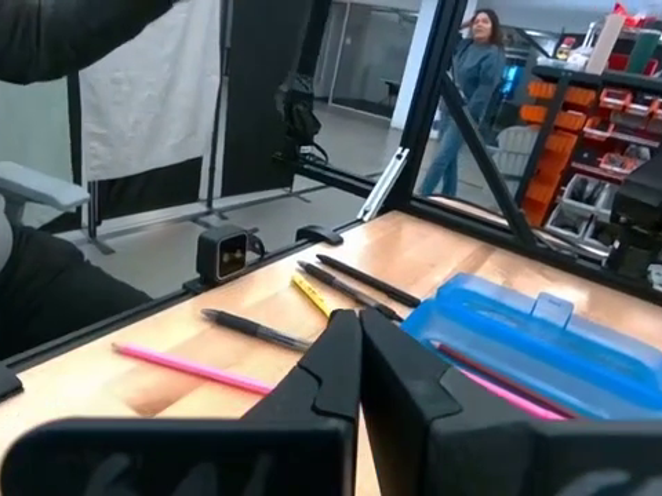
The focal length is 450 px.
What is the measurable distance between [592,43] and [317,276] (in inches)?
98.08

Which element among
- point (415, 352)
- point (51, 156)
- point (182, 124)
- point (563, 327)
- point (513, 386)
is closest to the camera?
point (415, 352)

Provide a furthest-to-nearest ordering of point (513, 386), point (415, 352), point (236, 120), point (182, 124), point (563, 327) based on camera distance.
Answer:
1. point (236, 120)
2. point (182, 124)
3. point (563, 327)
4. point (513, 386)
5. point (415, 352)

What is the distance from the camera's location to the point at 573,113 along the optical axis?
232.8 centimetres

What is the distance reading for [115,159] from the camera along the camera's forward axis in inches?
86.29

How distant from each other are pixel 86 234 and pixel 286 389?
2.467 metres

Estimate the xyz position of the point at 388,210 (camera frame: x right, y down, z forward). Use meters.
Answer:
(0.100, -0.067, 0.802)

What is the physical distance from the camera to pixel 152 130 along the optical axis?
2321mm

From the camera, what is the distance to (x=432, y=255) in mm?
646

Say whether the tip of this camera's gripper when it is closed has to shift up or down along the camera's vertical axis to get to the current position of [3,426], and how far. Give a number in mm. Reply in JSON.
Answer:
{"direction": "down", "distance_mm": 89}

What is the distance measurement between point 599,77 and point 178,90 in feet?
6.893

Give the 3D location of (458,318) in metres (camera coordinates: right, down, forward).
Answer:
(0.123, 0.069, 0.439)

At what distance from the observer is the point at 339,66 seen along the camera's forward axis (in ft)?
15.589

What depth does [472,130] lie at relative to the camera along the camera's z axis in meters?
0.722

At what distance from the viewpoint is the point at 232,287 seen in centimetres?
45.4

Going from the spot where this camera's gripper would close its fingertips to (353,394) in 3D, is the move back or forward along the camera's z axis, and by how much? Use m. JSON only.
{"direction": "back", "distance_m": 0.044}

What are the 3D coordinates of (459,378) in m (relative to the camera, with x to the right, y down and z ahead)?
(0.020, 0.020, 0.069)

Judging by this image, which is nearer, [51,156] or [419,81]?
[419,81]

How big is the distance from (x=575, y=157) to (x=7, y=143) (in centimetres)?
264.1

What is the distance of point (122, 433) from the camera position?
0.034 m

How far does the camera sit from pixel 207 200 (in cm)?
287.1

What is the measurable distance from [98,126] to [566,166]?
2.329m

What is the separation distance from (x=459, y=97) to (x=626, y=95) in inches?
69.36

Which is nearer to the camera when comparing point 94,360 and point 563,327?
point 94,360

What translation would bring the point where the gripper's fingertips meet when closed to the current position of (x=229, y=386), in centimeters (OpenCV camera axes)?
(-8.1, 8.4, 21.8)

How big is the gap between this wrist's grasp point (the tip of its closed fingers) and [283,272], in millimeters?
399
